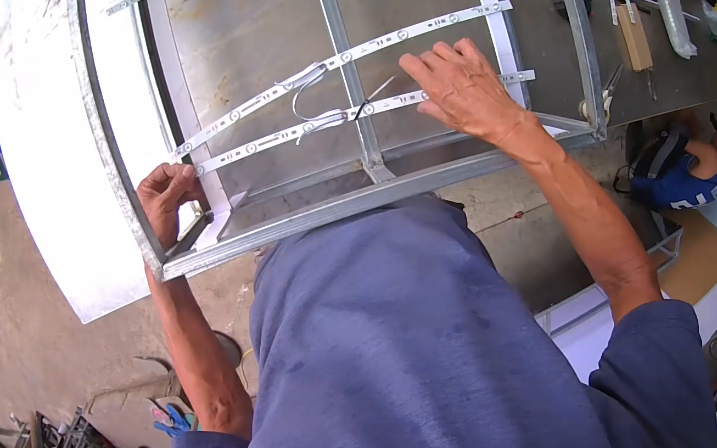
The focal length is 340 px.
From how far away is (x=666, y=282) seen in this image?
61.09 inches

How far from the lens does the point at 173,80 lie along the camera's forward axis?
36.3cm

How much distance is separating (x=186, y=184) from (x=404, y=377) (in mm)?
352

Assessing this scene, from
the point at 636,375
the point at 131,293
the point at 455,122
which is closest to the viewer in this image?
the point at 636,375

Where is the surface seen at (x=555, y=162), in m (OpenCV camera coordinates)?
(0.201, -0.066, 0.302)

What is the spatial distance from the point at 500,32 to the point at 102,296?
880 mm

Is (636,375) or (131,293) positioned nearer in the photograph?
(636,375)

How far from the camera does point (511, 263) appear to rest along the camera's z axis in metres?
1.578

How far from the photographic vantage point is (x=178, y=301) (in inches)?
15.20

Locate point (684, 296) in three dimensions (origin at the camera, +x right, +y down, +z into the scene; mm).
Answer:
(2359, 482, 1535)

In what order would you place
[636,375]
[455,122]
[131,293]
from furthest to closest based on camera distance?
[131,293] → [455,122] → [636,375]

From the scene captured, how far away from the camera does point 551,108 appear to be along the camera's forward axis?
1.662 feet

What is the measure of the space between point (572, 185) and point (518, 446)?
26.4cm

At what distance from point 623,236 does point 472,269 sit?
177mm

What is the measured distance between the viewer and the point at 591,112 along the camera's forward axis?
34.7 cm

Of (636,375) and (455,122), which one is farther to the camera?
(455,122)

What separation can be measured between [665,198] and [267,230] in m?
1.786

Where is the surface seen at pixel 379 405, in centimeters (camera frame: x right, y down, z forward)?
(1.2, 11.8, 19.7)

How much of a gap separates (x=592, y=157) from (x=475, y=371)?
5.465 feet

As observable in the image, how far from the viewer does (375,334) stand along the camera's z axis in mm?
248

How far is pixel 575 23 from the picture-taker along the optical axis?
302 millimetres

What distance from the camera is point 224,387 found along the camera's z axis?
0.369 metres
